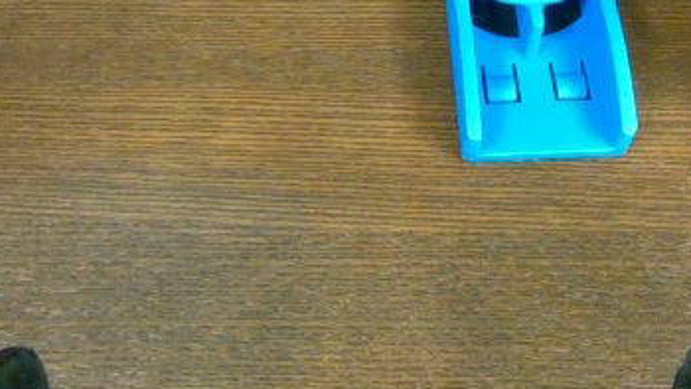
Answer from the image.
Prompt: Looking at this photo, what's the depth of the spot at pixel column 101, row 192? Reply in plain English.
Response: Close to 21.0 centimetres.

Prompt: distance camera the spot at pixel column 259, row 147
Reply in plain English.
Response: 21.3 centimetres, roughly.

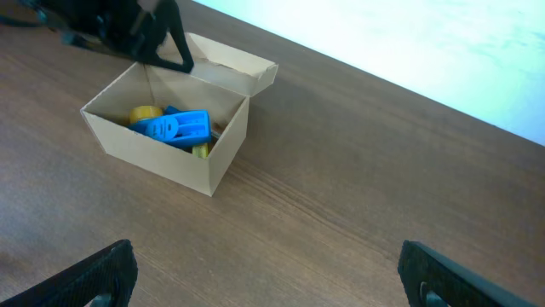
Prompt: Looking at this photo, what's the depth of the spot at pixel column 473, row 127? Reply in plain English.
Response: Close to 60.1 centimetres.

Prompt: distance camera the spot at pixel column 155, row 120
Reply in plain English.
Response: 44.3 centimetres, roughly.

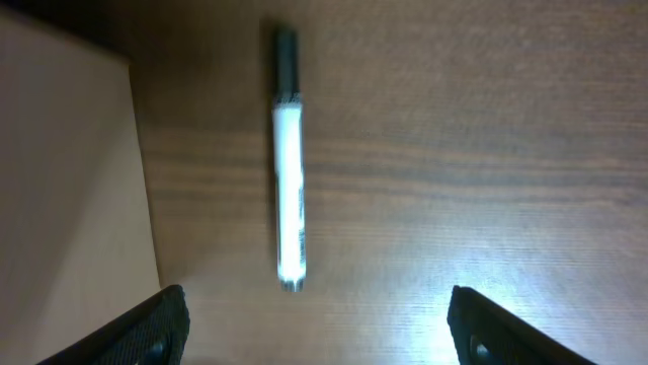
Prompt: Looking at this photo, what's the depth of the spot at pixel column 611, row 313? Reply in plain English.
Response: Close to 20.4 centimetres.

Prompt: distance camera the spot at pixel column 414, row 52
Reply in plain English.
Response: 17.8 centimetres, roughly.

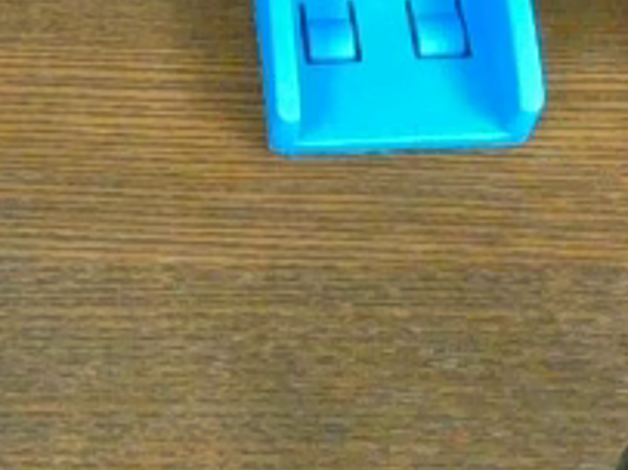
Prompt: Looking at this photo, what's the depth of the spot at pixel column 508, row 242? Reply in plain English.
Response: Close to 20.7 centimetres.

Prompt: distance camera the spot at pixel column 382, row 32
Reply in plain English.
Response: 21.0 centimetres, roughly.

